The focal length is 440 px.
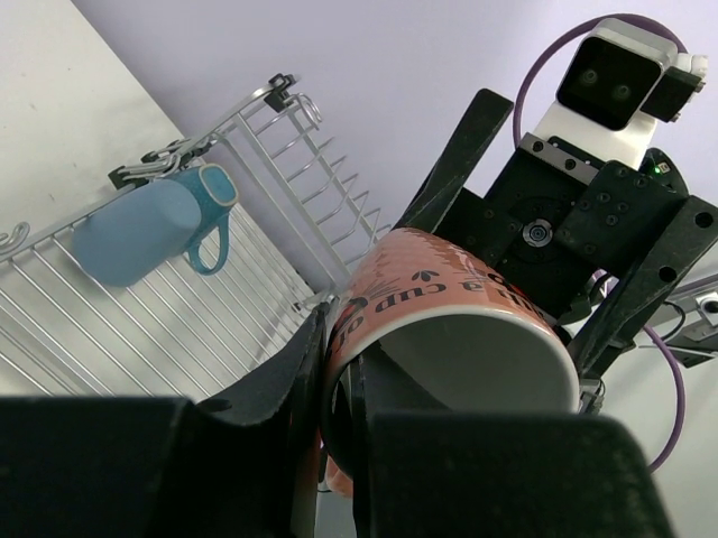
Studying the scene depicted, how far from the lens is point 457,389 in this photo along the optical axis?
0.154m

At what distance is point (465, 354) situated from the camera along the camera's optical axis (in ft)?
0.501

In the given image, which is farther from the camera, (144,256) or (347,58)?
(347,58)

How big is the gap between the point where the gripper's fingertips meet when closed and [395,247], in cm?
3.2

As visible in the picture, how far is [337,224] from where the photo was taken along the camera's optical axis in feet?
2.686

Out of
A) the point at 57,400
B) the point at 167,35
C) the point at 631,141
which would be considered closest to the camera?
the point at 57,400

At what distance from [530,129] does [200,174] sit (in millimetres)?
515

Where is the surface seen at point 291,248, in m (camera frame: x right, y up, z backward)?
(-0.123, 0.044, -0.816)

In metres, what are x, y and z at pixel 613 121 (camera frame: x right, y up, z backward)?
(0.138, 0.081, -0.235)

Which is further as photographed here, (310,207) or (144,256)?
(310,207)

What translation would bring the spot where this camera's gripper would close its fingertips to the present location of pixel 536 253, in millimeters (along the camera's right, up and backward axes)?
(108, 28, -100)

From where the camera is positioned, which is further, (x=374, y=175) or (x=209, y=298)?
(x=374, y=175)

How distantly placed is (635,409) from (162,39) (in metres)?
1.324

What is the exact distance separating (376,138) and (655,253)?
58.6 cm

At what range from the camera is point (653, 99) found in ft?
0.717

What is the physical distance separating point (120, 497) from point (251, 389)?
54mm

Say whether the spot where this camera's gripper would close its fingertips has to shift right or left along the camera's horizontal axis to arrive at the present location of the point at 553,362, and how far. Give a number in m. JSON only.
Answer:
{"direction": "right", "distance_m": 0.060}

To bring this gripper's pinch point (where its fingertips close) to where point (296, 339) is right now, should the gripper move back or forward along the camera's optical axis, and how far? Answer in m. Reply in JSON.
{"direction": "back", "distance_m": 0.034}

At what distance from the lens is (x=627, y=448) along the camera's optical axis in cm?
3.5

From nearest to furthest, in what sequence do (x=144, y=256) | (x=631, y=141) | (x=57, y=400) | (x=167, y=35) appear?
(x=57, y=400) → (x=631, y=141) → (x=144, y=256) → (x=167, y=35)

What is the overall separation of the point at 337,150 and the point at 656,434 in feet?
3.691

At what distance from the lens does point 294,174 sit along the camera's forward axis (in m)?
0.773

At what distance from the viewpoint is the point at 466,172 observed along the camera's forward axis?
22.1 cm

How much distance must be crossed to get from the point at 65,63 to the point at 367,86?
0.415 m

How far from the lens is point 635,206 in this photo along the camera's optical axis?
8.68 inches

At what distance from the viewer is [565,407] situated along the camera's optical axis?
12.1 cm

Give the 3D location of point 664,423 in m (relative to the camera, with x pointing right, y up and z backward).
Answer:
(0.801, -0.394, -1.131)
